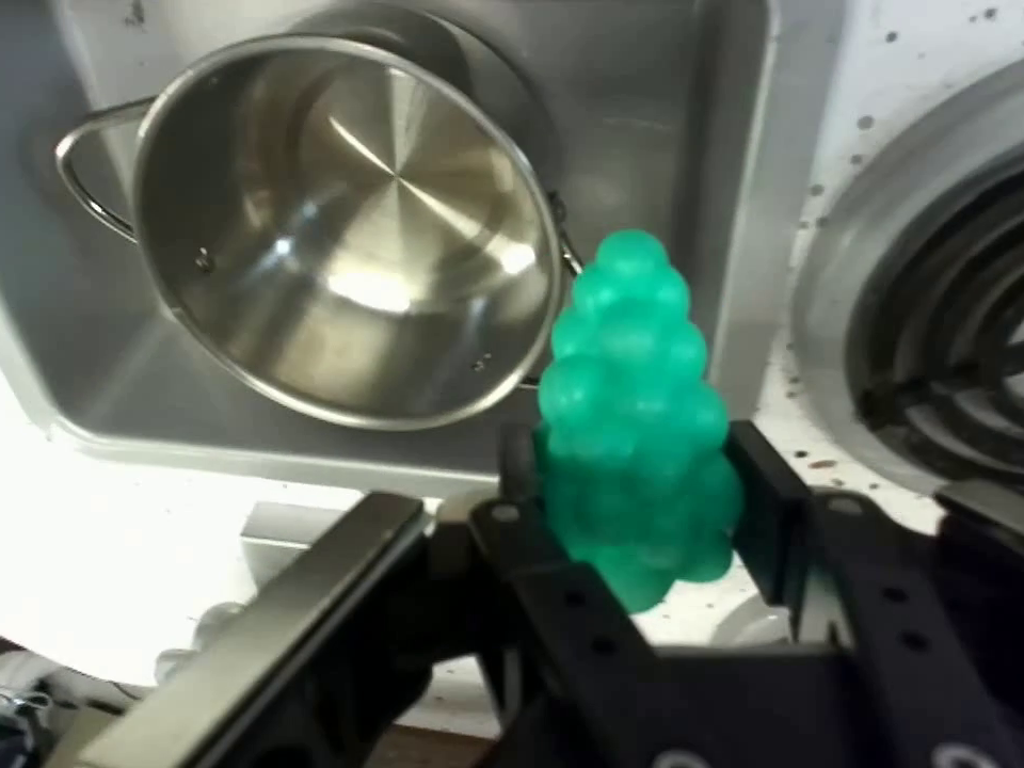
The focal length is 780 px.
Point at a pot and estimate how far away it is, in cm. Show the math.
Position in the image: (346, 233)
Opposite edges: (198, 338), (514, 73)
Size in the image = sqrt((514 - 198)**2 + (338 - 73)**2) = 412 px
True size ~ 13.2 cm
Depth = focal length * true size / size in the image = 780 * 13.2 / 412 = 25.0 cm
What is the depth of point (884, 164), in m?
0.176
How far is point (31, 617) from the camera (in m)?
0.417
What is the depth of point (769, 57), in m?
0.165
